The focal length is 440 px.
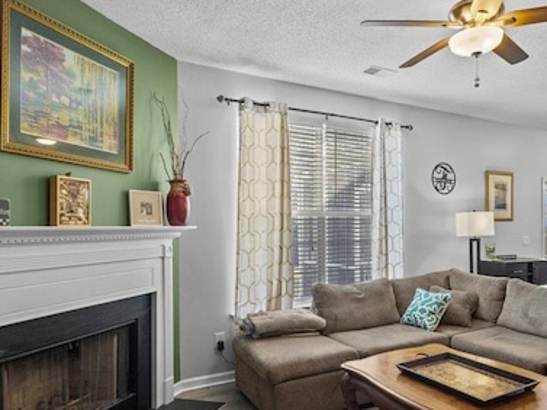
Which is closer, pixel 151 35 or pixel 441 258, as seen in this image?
pixel 151 35

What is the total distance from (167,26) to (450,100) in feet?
9.96

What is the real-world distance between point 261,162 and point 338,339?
1730 millimetres

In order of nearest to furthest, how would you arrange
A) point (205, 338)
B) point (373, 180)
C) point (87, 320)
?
point (87, 320) → point (205, 338) → point (373, 180)

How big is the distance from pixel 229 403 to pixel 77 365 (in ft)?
3.68

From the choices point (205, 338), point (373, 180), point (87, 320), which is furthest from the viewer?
point (373, 180)

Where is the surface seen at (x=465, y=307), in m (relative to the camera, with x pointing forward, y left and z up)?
(3.83, -1.79, -0.97)

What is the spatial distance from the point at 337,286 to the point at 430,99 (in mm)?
2343

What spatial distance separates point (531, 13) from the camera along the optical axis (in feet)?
6.75

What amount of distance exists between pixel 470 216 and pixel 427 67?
1859 millimetres

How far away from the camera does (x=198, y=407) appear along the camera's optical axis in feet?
11.2

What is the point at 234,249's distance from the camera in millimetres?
4123

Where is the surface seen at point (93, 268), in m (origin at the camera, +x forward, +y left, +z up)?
(3.00, 1.11, -0.41)

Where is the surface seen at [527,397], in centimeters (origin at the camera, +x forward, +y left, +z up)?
(195, -125, -96)

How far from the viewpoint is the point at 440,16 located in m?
2.82

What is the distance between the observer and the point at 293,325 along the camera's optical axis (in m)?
3.58

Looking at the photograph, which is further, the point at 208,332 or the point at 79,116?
the point at 208,332

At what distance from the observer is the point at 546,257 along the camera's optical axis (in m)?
5.88

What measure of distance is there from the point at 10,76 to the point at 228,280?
2.21 m

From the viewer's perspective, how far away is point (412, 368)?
95.9 inches

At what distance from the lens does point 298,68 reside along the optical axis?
155 inches

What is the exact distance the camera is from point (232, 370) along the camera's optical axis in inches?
158

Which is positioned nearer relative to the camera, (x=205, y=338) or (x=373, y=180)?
(x=205, y=338)
